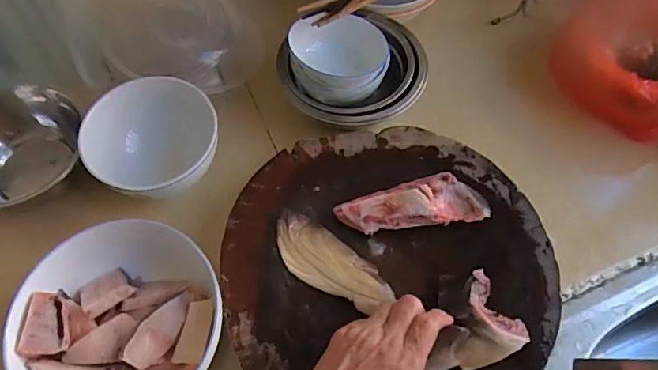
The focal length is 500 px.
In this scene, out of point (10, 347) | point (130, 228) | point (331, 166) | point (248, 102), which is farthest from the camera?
point (248, 102)

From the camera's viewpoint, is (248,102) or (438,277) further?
(248,102)

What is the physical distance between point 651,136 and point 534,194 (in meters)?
0.158

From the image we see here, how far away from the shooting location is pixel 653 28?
1.940 ft

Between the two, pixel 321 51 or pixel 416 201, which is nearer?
pixel 416 201

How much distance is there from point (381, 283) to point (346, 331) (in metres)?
0.063

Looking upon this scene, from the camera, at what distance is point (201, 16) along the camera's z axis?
58.7 centimetres

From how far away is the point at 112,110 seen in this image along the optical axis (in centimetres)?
51.8

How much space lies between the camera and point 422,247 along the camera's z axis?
0.483 metres

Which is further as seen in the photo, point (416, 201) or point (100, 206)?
point (100, 206)

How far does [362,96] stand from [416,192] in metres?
0.138

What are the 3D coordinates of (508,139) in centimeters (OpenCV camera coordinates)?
(21.1, -5.3, 59.5)

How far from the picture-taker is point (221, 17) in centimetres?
61.2

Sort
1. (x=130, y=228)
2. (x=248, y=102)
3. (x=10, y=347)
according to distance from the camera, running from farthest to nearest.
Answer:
1. (x=248, y=102)
2. (x=130, y=228)
3. (x=10, y=347)

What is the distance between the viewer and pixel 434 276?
18.31 inches

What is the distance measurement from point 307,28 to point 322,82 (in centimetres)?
7.1

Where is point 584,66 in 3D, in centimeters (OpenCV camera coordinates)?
(29.5, -13.7, 58.3)

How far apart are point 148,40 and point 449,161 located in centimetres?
35.5

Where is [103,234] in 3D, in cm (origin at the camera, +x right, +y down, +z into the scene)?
(-20.7, 4.5, 45.9)

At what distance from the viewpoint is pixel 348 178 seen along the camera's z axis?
51.4 cm

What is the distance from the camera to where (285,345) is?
0.434 metres

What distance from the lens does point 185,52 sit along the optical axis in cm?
58.1
